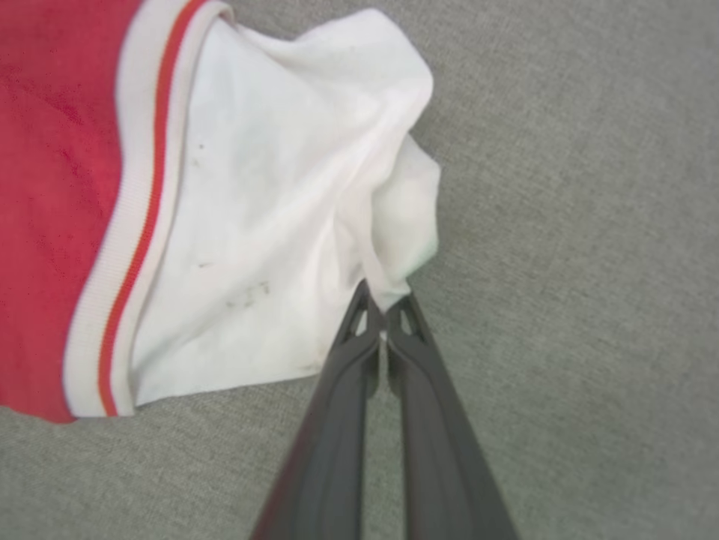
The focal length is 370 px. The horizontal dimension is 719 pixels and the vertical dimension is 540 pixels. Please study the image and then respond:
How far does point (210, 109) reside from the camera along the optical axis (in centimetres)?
10.8

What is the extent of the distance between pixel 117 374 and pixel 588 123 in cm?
18.5

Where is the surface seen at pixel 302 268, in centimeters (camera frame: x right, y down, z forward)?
(-1.8, 0.0, 11.8)

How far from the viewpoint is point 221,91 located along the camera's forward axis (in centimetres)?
10.8

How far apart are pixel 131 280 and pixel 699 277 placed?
20.4 cm

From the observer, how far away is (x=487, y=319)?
0.419ft

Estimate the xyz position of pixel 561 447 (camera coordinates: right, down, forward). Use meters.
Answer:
(0.073, 0.064, 0.128)

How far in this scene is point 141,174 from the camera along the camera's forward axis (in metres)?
0.111

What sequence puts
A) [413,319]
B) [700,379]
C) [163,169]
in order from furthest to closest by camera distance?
[700,379], [163,169], [413,319]

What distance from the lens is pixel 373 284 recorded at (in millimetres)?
94

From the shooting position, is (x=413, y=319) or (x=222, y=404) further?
(x=222, y=404)

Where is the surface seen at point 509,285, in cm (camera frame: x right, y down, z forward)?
(5.4, 0.5, 12.8)

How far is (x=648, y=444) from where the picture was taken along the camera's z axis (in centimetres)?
12.9

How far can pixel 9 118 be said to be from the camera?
0.377ft

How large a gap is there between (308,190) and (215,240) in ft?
0.108

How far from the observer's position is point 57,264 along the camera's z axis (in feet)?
0.371

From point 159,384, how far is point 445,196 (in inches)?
4.51

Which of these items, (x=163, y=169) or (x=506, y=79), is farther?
(x=506, y=79)

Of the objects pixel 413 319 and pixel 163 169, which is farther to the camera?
pixel 163 169

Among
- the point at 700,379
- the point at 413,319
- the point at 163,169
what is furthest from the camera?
the point at 700,379

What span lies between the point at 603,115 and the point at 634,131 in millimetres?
15

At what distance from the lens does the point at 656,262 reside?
5.20 inches

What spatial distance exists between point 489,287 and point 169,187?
0.359ft
